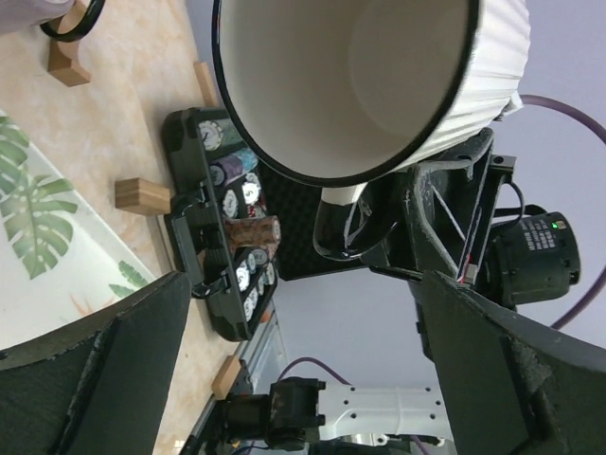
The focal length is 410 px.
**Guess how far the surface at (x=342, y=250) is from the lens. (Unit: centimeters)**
It's 16.8 centimeters away.

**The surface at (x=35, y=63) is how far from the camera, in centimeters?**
Estimated at 35.1 centimeters.

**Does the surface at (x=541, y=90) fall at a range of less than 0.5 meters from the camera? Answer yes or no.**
no

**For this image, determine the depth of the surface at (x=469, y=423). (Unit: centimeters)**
The surface at (x=469, y=423) sits about 10.5 centimeters away.

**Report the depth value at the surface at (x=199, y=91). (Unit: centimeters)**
It's about 67.0 centimeters away.

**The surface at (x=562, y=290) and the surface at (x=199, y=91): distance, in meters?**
Around 0.586 meters, point to point.

